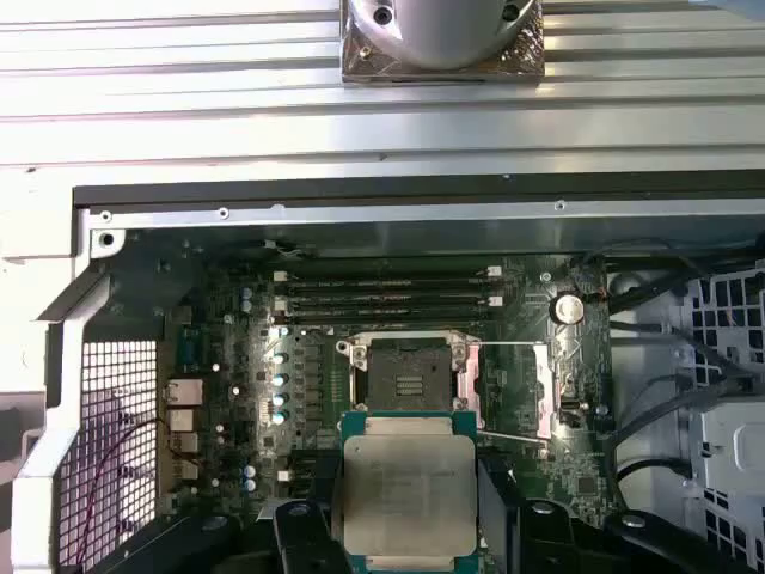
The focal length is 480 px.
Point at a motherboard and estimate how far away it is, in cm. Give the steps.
Location: (293, 341)
Edge pixels: (167, 387), (611, 390)
Size in pixels = sqrt((611 - 167)^2 + (390 - 387)^2) = 444 px
Actual size ≈ 30.2 cm
Depth = focal length * actual size / size in pixels = 480 * 30.2 / 444 = 32.6 cm
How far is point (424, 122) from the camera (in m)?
0.370
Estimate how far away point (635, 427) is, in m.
0.291
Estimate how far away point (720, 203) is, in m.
0.190
